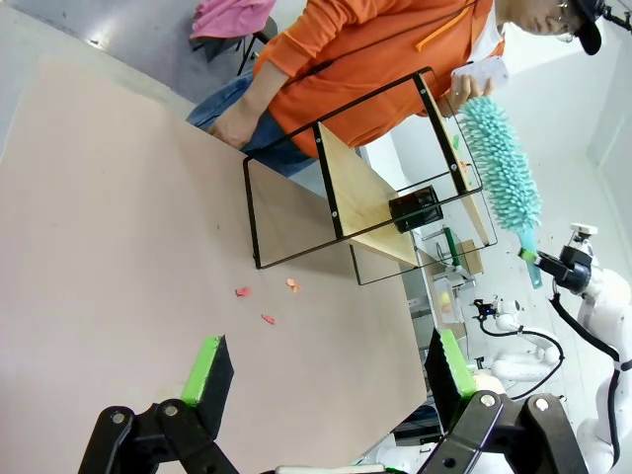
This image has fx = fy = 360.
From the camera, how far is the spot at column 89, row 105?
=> Looks like 35.0 cm.
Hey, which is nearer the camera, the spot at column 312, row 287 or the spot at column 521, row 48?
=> The spot at column 312, row 287, it seems.
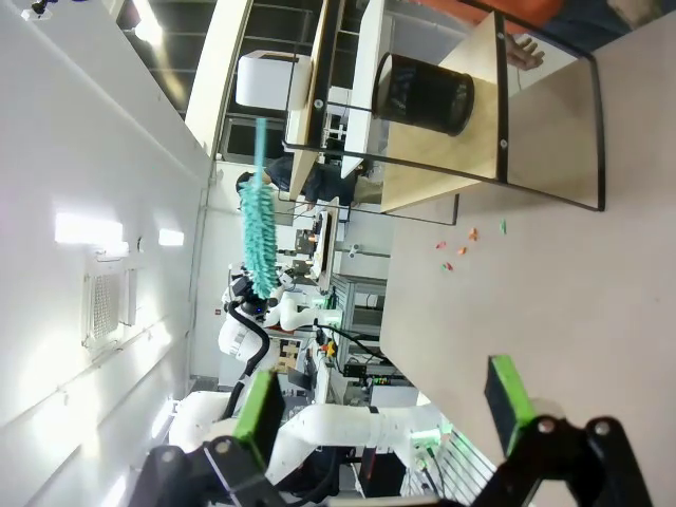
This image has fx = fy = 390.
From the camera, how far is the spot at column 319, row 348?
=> Looks like 280.2 cm.
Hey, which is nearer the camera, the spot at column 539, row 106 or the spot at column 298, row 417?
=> The spot at column 539, row 106, it seems.
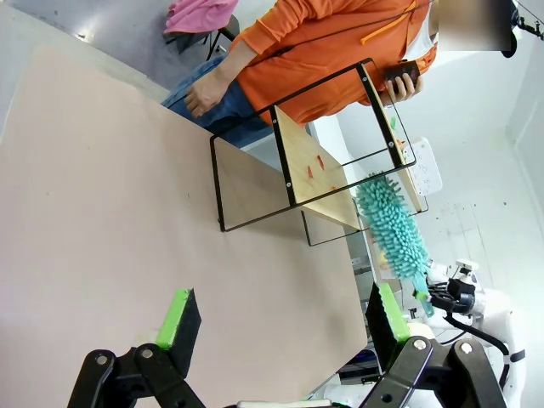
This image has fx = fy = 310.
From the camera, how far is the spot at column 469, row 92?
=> Looks like 231.7 cm.
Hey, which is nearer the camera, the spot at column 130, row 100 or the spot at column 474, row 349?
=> The spot at column 474, row 349, it seems.
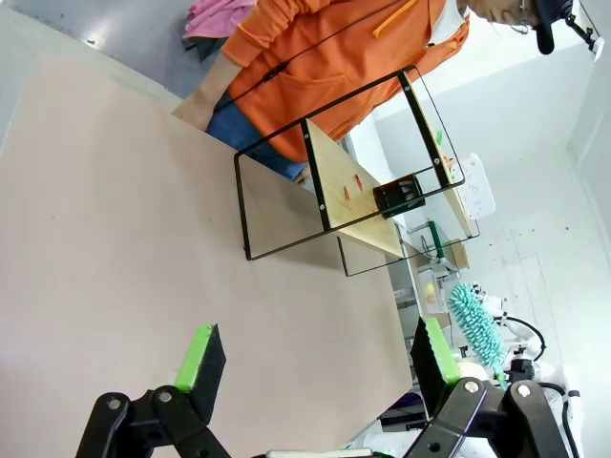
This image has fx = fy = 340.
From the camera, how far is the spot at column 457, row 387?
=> Looks like 9.3 cm.
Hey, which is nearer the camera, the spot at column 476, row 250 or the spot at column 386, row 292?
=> The spot at column 386, row 292, it seems.
